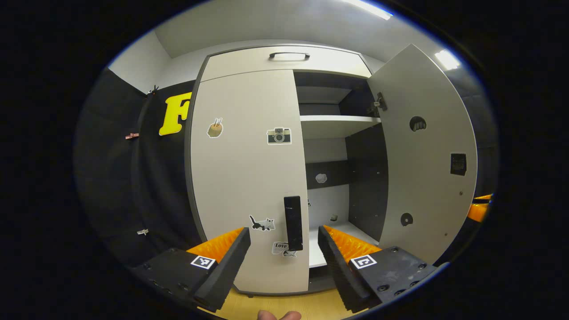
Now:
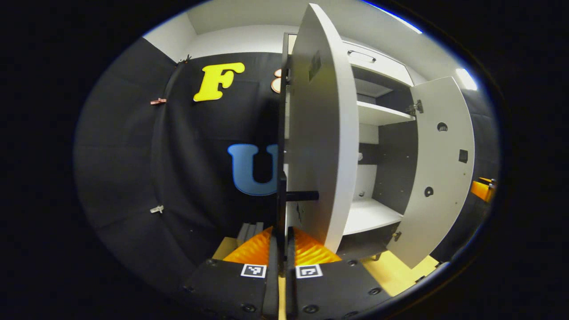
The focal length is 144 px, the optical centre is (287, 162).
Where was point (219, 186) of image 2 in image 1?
[189, 212]
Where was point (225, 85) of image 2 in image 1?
[183, 117]
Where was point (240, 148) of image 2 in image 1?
hidden
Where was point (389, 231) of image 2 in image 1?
hidden
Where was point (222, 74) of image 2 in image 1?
[181, 105]
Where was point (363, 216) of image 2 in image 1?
hidden
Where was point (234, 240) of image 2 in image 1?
hidden
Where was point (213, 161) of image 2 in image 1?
[181, 191]
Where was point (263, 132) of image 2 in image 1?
hidden
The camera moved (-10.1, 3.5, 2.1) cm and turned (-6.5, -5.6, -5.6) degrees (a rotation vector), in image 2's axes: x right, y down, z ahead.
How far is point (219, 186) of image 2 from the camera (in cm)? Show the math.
Match in image 1: (189, 212)
Lens distortion: too large to triangulate
Depth ≈ 42.9 cm
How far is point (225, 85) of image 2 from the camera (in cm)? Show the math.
Match in image 1: (183, 117)
Lens distortion: too large to triangulate
Depth ≈ 37.8 cm
